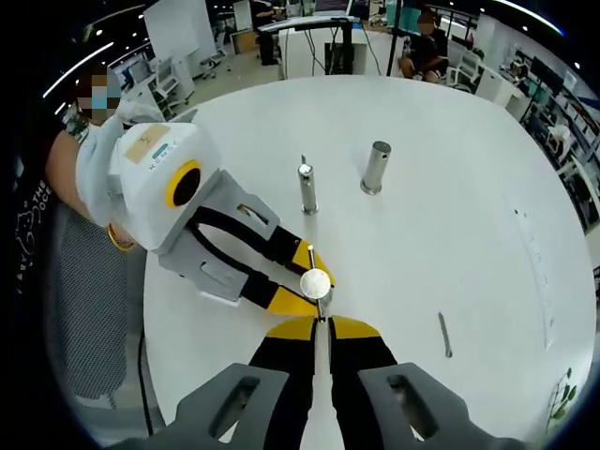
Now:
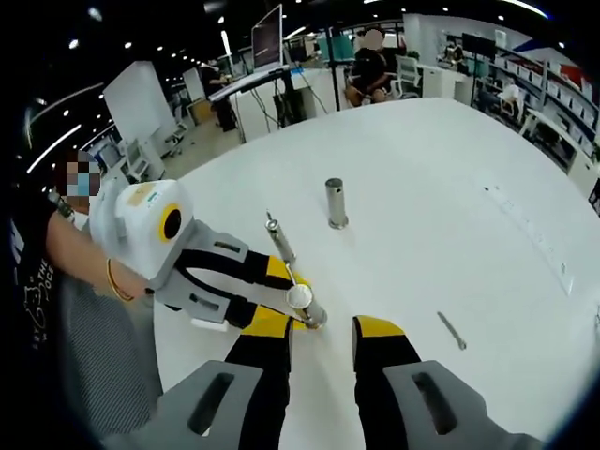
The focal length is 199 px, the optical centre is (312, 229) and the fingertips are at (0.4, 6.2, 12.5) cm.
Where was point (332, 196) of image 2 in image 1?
[375, 160]
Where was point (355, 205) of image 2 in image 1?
[392, 176]
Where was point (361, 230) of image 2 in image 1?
[391, 202]
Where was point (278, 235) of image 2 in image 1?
[309, 184]
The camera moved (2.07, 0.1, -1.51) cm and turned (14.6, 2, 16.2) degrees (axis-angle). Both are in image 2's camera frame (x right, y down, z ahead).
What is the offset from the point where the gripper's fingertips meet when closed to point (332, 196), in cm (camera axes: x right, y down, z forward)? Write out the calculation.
Same point in image 1: (375, 160)
Lens distortion: too large to triangulate
Depth ~ 21.8 cm
Right of the camera = (x - centre x) * depth / focal length = (332 - 312) * 21.8 / 199 = 2.2 cm
Down from the camera = (y - centre y) * depth / focal length = (196 - 229) * 21.8 / 199 = -3.6 cm
From the fingertips = (right, down, depth) - fingertips = (2.2, -3.6, 21.8) - (0.4, 6.2, 12.5) = (1.8, -9.8, 9.3) cm
Between the fingers? no
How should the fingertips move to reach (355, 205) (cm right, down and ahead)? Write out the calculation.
Same point in image 1: (392, 176)
Lens distortion: too large to triangulate
Depth ~ 27.2 cm
Right of the camera ~ 6.1 cm
Down from the camera ~ -3.3 cm
From the fingertips = (right, down, depth) - fingertips = (6.1, -3.3, 27.2) - (0.4, 6.2, 12.5) = (5.7, -9.5, 14.7) cm
Between the fingers? no
